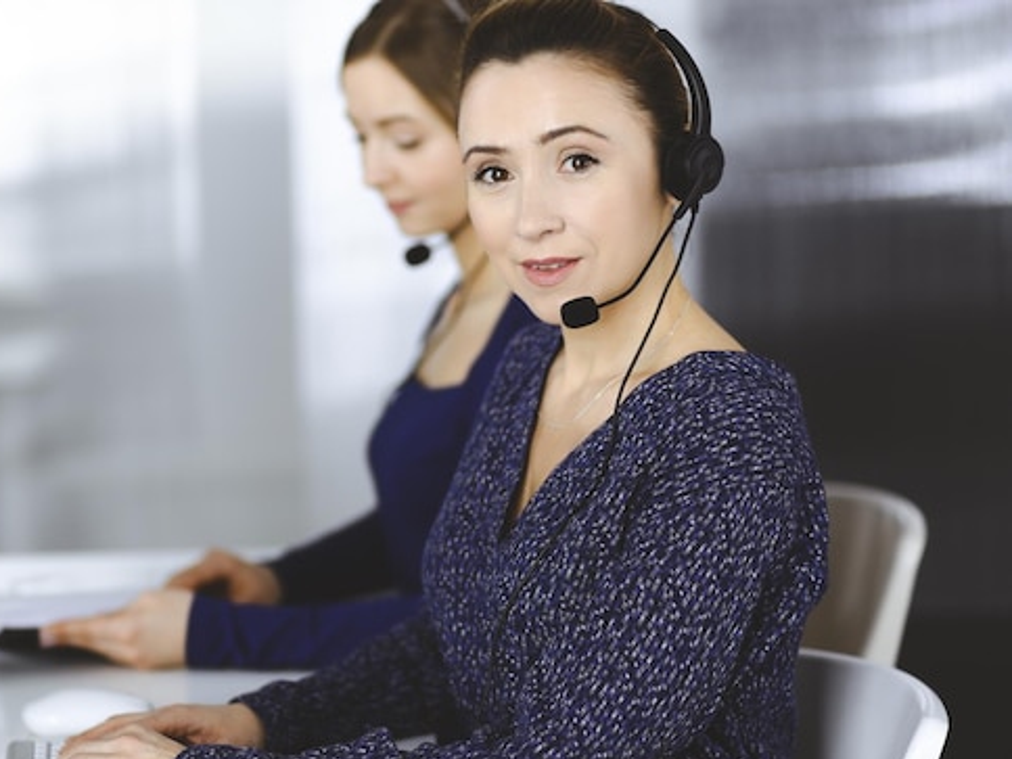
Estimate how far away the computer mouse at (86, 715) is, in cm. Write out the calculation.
Edge pixels: (28, 733), (135, 696)
Physical size ≈ 9.3 cm
Size in the image = √((135 - 28)² + (733 - 696)²) = 113 px
Focal length ≈ 3290 px
Depth = focal length · physical size / size in the image = 3290 · 9.3 / 113 = 270.8 cm
